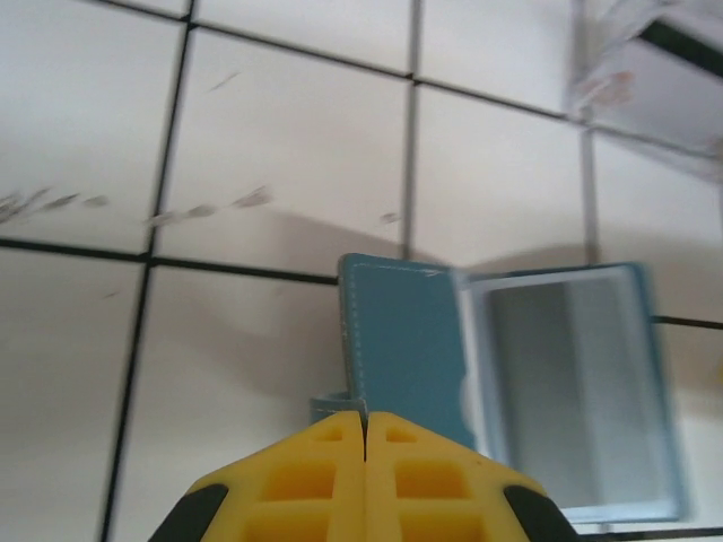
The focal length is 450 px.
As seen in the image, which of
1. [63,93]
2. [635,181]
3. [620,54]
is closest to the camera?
[63,93]

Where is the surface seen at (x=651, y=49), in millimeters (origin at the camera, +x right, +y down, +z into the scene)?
(136, -104, 206)

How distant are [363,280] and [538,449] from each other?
10.0 centimetres

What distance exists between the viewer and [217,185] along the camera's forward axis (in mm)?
172

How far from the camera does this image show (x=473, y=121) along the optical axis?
21.3cm

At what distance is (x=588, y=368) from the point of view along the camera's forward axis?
0.174 meters

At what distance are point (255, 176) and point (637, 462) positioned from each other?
7.24 inches

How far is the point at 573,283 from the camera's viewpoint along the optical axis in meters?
0.180

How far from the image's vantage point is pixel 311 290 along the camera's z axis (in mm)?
175

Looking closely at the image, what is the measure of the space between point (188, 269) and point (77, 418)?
60 mm

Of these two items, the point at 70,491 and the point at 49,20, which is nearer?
the point at 70,491

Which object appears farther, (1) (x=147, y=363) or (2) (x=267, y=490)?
(1) (x=147, y=363)

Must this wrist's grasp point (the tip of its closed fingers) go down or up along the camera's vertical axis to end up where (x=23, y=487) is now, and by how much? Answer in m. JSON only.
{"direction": "down", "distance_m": 0.032}

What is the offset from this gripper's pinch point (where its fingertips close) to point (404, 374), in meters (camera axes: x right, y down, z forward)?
(0.012, -0.004, 0.039)

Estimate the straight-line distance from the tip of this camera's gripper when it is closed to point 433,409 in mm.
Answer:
47

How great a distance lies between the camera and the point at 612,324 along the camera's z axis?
0.579 feet

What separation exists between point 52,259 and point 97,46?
0.272 feet

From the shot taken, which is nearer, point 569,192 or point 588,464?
point 588,464

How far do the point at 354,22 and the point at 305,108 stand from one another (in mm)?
52

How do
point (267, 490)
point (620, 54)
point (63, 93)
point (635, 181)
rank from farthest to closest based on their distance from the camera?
point (635, 181)
point (620, 54)
point (63, 93)
point (267, 490)

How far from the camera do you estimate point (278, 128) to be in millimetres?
184

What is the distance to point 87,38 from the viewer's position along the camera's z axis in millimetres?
167

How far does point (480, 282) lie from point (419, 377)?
66mm

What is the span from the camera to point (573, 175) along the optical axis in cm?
22.6

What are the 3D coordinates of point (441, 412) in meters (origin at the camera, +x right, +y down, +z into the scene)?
(0.025, 0.043, 0.137)

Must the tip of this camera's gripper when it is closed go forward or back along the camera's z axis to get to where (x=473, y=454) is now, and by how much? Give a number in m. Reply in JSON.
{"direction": "back", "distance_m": 0.021}

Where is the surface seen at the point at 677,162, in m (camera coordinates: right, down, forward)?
(0.180, -0.063, 0.250)
